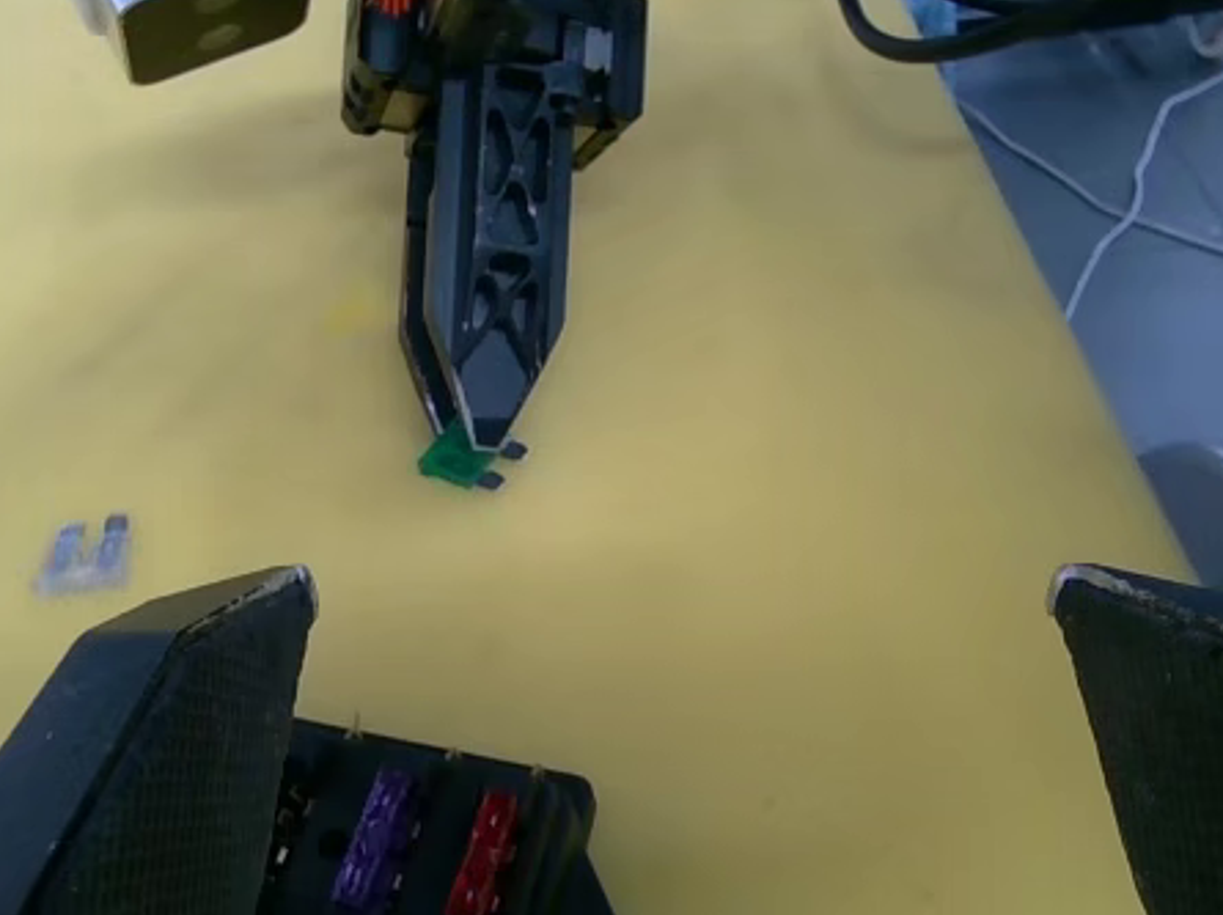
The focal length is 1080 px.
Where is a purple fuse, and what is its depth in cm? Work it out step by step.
Position in the image: (375, 842)
Endpoints: (354, 908), (404, 774)
Size in pixels = sqrt((404 - 354)**2 + (908 - 774)**2) = 143 px
True size ~ 1.9 cm
Distance = focal length * true size / size in pixels = 1080 * 1.9 / 143 = 14.3 cm
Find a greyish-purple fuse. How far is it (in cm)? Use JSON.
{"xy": [86, 553], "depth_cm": 21.9}
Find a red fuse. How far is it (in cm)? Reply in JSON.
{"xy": [485, 853], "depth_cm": 14.9}
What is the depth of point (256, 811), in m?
0.087
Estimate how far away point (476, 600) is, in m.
0.209
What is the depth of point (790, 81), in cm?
30.0
